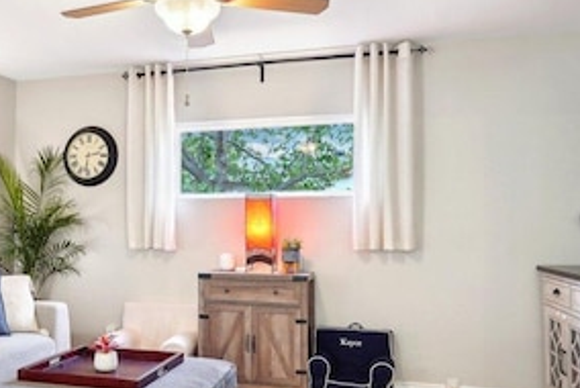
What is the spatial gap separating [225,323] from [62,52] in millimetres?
2361

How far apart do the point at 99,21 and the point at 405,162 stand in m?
2.30

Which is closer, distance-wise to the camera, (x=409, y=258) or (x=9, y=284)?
(x=9, y=284)

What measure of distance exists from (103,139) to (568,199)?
3.50m

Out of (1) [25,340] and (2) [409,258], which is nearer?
(1) [25,340]

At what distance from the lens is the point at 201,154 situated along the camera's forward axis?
15.7ft

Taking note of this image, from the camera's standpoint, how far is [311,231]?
4541mm

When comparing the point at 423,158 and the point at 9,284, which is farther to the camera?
the point at 423,158

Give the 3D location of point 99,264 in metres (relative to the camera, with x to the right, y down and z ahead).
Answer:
(-1.65, 0.61, 4.76)

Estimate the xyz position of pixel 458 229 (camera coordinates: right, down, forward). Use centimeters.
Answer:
(115, 27, 439)

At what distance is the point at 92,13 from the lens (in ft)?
8.89

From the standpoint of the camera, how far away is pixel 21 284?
12.3ft

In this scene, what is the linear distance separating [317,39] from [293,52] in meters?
0.29

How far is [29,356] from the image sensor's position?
322 cm

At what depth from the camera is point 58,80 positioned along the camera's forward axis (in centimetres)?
493

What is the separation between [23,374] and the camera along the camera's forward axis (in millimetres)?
2426

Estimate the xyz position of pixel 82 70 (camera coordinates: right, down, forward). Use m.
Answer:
(-1.76, -1.04, 4.74)

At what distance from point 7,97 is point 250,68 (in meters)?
2.18

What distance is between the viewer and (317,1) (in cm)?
270

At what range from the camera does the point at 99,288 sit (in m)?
4.74

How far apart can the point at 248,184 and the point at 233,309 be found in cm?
105
